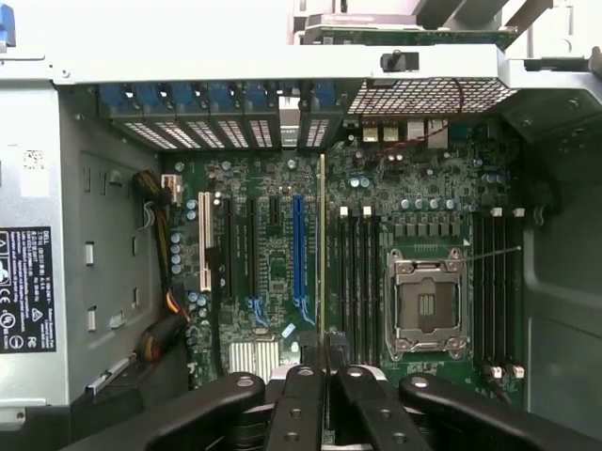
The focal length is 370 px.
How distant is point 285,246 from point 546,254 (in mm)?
226

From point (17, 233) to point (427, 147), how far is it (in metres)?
0.287

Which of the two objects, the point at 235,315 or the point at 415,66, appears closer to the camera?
the point at 415,66

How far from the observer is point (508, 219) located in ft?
1.101

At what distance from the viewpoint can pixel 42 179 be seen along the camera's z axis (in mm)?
186

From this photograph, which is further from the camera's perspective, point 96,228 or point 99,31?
point 99,31

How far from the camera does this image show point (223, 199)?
325 mm

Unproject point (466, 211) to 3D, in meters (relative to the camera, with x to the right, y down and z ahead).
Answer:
(0.152, -0.017, 0.338)

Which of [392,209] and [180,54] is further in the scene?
[392,209]

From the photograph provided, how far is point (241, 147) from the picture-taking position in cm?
32.2

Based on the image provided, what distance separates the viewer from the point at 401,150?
1.099 ft

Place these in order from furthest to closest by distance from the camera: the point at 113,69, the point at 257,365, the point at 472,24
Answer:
the point at 472,24 → the point at 257,365 → the point at 113,69

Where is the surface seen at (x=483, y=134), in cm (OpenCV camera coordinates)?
(16.1, -8.4, 32.2)

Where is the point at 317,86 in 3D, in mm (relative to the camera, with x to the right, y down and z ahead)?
(10, -83, 213)

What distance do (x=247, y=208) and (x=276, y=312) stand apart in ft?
0.318

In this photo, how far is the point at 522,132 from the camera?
0.285 m

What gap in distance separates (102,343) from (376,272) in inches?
8.75

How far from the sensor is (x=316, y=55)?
18.2 centimetres

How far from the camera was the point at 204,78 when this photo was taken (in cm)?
18.2

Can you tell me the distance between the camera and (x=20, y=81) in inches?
7.17

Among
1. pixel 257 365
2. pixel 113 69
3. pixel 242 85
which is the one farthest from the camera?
pixel 257 365

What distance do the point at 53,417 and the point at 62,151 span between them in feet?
0.448

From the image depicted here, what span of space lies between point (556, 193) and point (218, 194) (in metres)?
0.281
